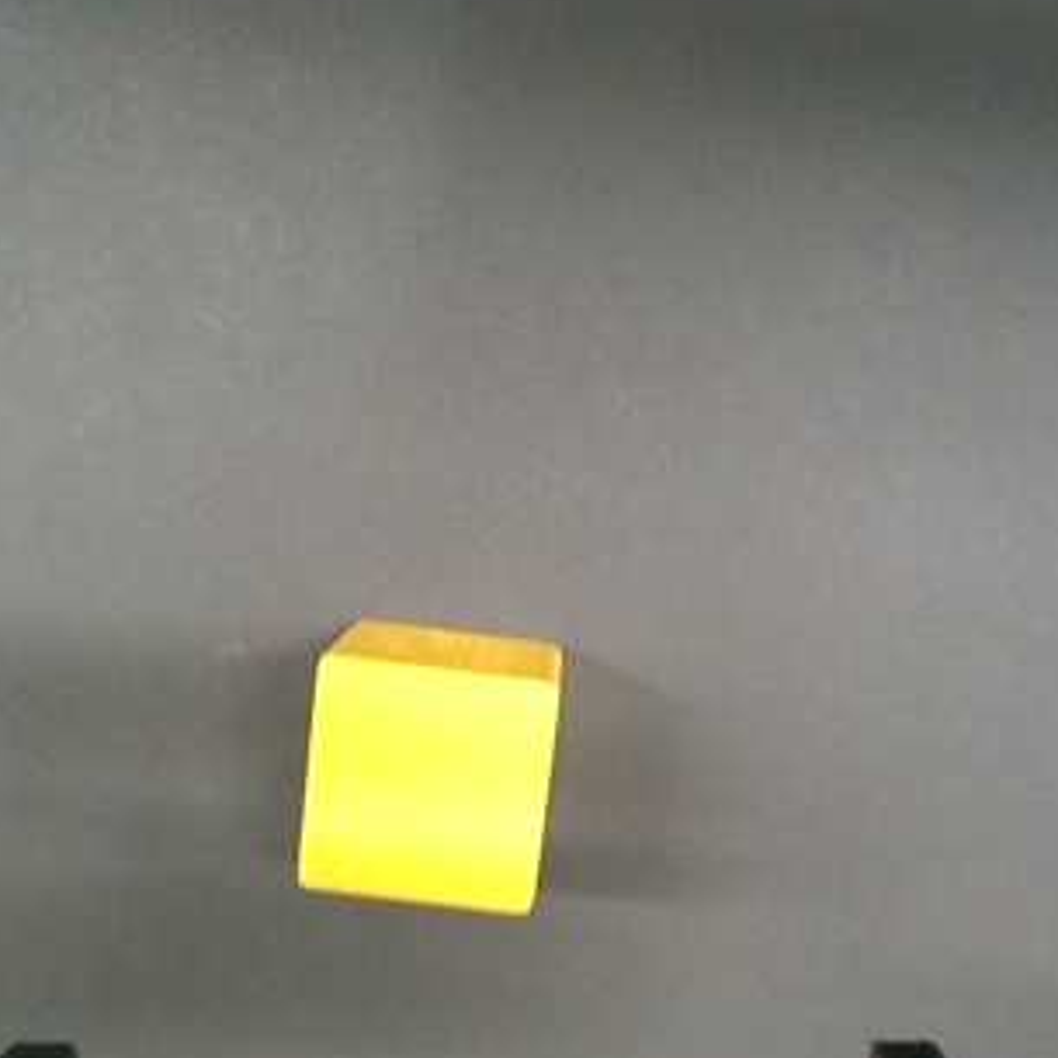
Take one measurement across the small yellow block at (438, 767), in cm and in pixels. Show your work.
Physical span ≈ 4.8 cm
Endpoints: (311, 752), (548, 780)
Span in pixels = √((548 − 311)² + (780 − 752)²) = 239 px
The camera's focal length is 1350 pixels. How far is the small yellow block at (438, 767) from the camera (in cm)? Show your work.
Depth = focal length × physical span / span in pixels = 1350 × 4.8 / 239 = 27.1 cm
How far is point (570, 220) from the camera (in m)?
0.304
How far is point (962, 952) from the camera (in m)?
0.325
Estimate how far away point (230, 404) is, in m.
0.310
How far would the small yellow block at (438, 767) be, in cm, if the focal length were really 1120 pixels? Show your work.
Depth = focal length × physical span / span in pixels = 1120 × 4.8 / 239 = 22.5 cm
